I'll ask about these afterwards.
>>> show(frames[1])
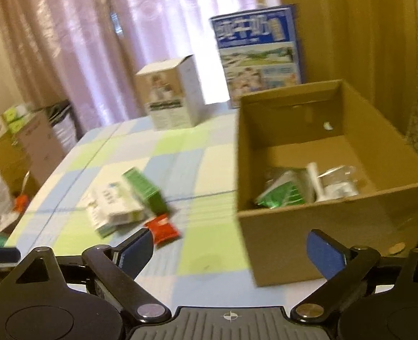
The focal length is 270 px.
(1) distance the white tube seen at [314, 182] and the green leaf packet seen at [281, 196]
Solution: 8.9cm.
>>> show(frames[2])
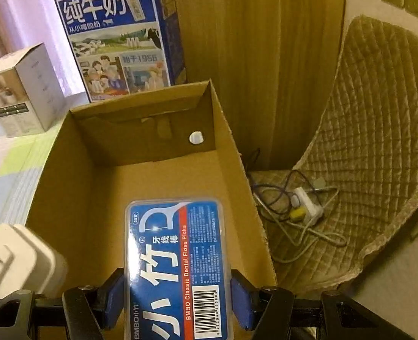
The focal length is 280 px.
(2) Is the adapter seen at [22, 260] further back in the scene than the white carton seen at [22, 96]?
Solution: No.
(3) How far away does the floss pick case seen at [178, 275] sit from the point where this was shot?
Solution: 11.8cm.
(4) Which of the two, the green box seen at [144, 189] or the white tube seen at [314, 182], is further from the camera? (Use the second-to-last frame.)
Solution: The green box.
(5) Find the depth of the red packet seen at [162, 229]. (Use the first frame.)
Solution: 43.0cm.
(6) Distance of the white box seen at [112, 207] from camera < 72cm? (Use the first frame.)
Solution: Yes.
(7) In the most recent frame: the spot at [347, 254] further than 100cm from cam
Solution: No.
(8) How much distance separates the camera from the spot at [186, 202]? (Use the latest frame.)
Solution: 13.5cm.
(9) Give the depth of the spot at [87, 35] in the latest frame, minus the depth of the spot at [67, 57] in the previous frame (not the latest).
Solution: -104.2cm.
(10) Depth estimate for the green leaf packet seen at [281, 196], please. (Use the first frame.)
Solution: 34.1cm.
